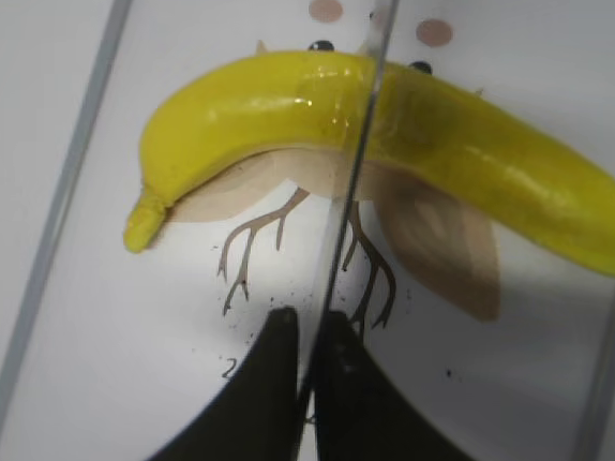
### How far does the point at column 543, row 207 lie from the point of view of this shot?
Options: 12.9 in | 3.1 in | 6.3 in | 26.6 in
6.3 in

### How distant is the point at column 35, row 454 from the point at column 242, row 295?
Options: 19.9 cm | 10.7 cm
10.7 cm

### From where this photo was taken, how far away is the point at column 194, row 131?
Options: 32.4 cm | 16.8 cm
16.8 cm

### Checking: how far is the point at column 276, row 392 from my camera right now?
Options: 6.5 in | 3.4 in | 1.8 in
3.4 in

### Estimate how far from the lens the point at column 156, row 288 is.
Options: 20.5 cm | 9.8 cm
20.5 cm

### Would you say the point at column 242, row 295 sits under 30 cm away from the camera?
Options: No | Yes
Yes

